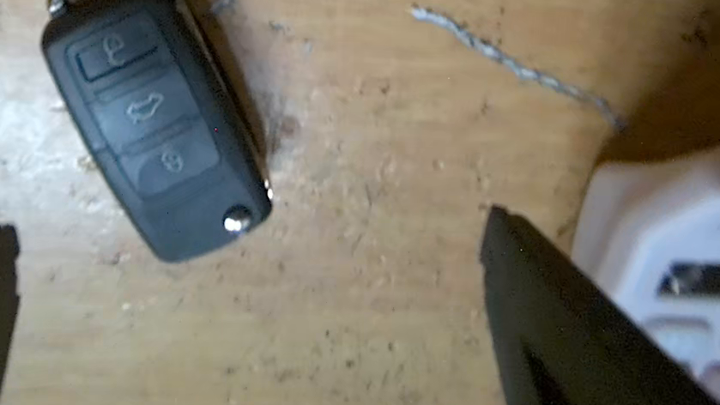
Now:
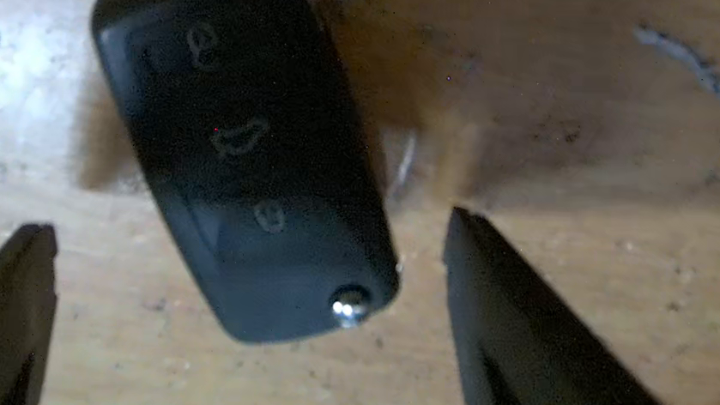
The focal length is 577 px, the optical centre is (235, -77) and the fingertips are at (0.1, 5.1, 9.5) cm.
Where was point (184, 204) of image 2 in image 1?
[115, 161]
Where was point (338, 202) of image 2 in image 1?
[219, 145]
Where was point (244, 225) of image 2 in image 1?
[155, 169]
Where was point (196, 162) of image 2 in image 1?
[119, 130]
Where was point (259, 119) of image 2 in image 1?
[156, 94]
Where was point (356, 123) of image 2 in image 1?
[231, 94]
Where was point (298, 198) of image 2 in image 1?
[190, 146]
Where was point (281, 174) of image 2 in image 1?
[176, 130]
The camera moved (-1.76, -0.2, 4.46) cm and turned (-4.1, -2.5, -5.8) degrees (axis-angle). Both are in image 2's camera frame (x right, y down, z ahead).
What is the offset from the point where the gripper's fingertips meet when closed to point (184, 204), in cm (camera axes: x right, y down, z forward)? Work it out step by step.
Match in image 1: (115, 161)
Lens distortion: small
Corrected for the turn = (115, 161) rotated by (4.1, 2.5, 5.8) degrees = (123, 101)
Shift in y = 101 - 204 = -103 px
Pixels from centre = 101 - (-77) = 178 px
Depth = (focal length * move down - pixels from centre * move ahead) / shift = (577 * (-0.2) - 178 * 4.46) / (-103) = (-115.4 - 793.88) / (-103) = -909.28 / (-103) = 8.8 cm
Right of the camera ~ -0.8 cm
Down from the camera ~ 4.0 cm
From the fingertips = (right, down, depth) - fingertips = (-0.8, 4.0, 8.8) - (0.1, 5.1, 9.5) = (-0.9, -1.1, -0.7) cm
Would closing now pinch that exact spot? maybe
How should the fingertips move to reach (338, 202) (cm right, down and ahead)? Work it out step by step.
Match in image 1: (219, 145)
Lens distortion: small
Corrected for the turn = (219, 145) rotated by (4.1, 2.5, 5.8) degrees = (224, 97)
Shift in x = 224 - 338 = -114 px
Pixels from centre = 224 - 235 = -11 px
Depth = (focal length * move right - pixels from centre * move ahead) / shift = (577 * (-1.76) - (-11) * 4.46) / (-114) = (-1015.52 - (-49.06)) / (-114) = -966.46 / (-114) = 8.5 cm
Right of the camera ~ 1.5 cm
Down from the camera ~ 3.8 cm
From the fingertips = (right, down, depth) - fingertips = (1.5, 3.8, 8.5) - (0.1, 5.1, 9.5) = (1.4, -1.3, -1.0) cm
Would closing now pinch that exact spot? maybe
